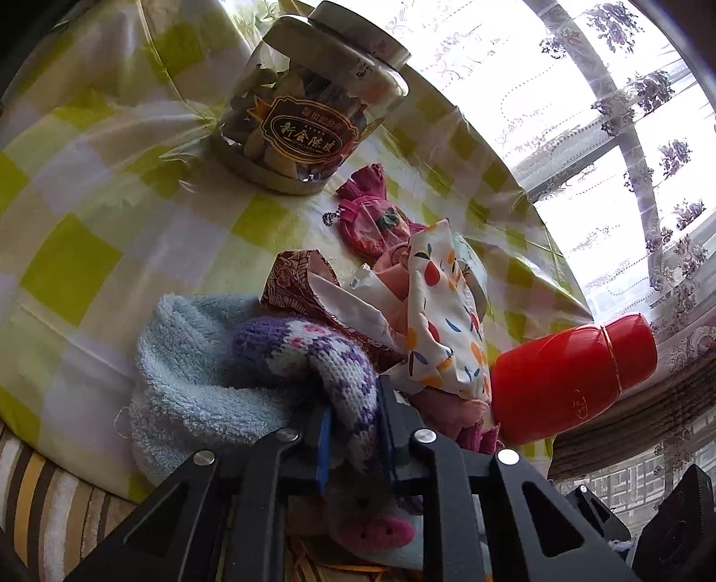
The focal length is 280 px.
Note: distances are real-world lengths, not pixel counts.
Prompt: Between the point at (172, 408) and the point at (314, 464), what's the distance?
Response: I'd say 56 millimetres.

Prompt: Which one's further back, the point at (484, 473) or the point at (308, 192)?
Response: Probably the point at (308, 192).

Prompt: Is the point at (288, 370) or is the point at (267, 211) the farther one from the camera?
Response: the point at (267, 211)

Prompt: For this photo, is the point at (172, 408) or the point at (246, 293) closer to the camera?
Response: It looks like the point at (172, 408) is nearer.

